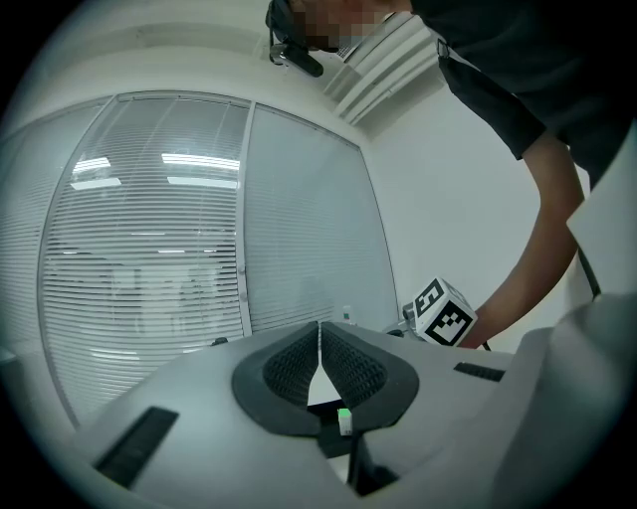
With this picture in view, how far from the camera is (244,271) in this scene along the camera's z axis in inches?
23.06

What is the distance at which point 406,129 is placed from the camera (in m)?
1.014

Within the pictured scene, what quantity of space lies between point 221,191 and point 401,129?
1.563 m

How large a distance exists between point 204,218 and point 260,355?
697 millimetres

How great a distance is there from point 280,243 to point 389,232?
978mm

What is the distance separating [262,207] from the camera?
2.319 feet

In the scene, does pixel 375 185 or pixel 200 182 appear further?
pixel 375 185

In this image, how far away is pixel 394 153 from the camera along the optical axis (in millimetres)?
1145

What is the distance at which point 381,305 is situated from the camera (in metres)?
1.016

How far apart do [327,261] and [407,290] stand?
0.776m

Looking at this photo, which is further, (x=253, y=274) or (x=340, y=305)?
(x=340, y=305)

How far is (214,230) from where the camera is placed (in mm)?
568

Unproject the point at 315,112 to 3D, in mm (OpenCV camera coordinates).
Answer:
(-11, -1374, 1164)

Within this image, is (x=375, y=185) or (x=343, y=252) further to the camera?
(x=375, y=185)

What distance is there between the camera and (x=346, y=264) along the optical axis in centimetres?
91.4

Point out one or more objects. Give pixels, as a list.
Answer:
- package [345, 421]

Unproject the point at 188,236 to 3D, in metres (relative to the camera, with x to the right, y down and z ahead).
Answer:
(-0.522, -0.065, 0.506)

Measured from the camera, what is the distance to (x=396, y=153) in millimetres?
1127
